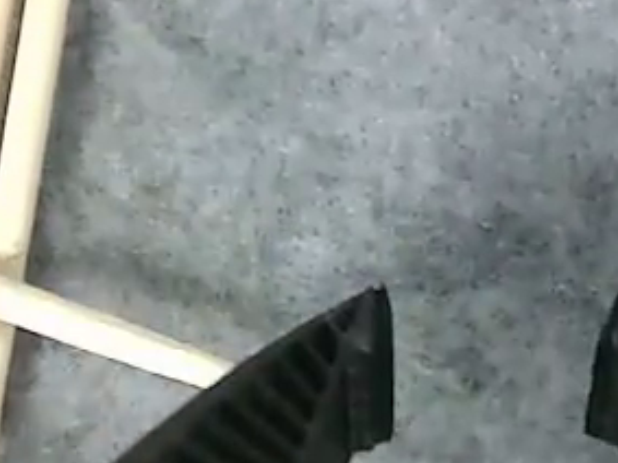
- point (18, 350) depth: 6.2 inches
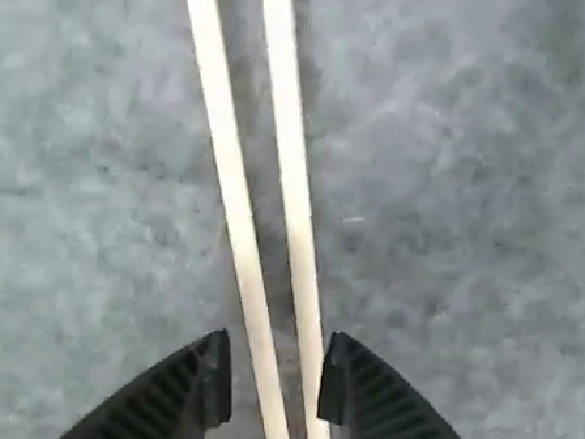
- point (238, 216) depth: 5.2 inches
